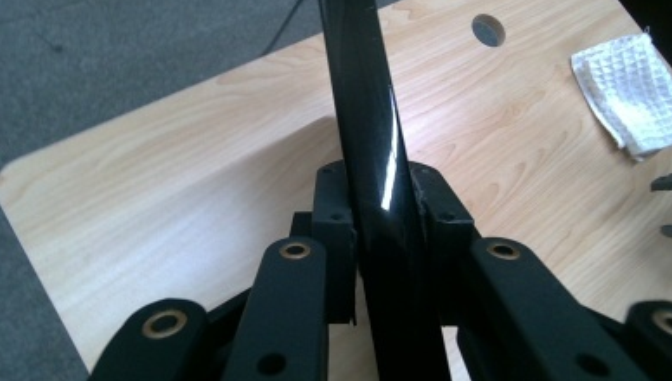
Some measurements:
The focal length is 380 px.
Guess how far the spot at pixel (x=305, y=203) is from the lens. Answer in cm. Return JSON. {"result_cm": 36.6}
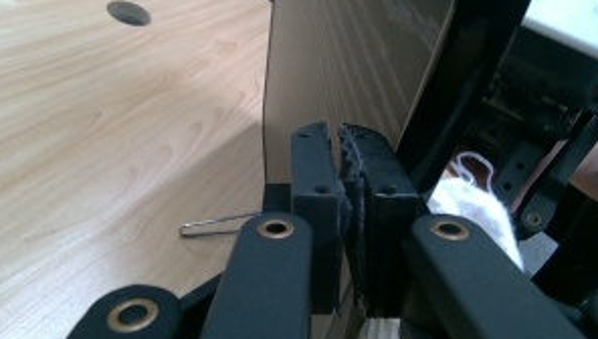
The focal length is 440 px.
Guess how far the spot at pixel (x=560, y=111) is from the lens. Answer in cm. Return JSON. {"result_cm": 16.7}
